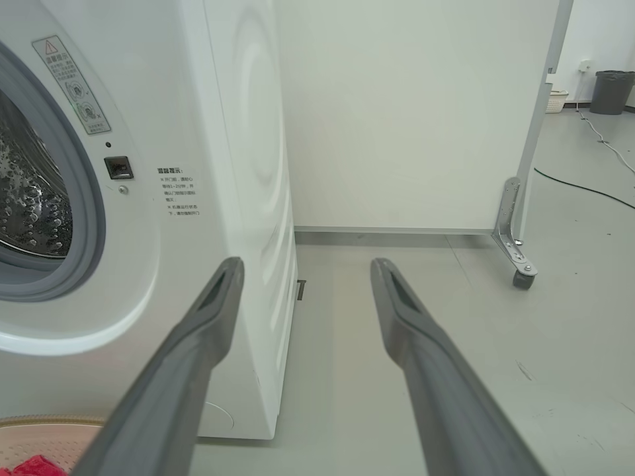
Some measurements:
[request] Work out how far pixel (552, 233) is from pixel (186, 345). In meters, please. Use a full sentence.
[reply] The segment joining pixel (552, 233) and pixel (186, 345) has a length of 1.220 meters.
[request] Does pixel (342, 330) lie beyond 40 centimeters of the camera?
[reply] yes
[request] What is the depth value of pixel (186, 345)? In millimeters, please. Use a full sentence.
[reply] The range from the camera to pixel (186, 345) is 68 millimeters.
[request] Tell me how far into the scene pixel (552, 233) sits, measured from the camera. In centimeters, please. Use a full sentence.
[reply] The distance between the lens and pixel (552, 233) is 103.5 centimeters.
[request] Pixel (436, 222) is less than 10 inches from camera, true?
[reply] no
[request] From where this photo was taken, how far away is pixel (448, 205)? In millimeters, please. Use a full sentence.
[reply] The distance between the lens and pixel (448, 205) is 887 millimeters.
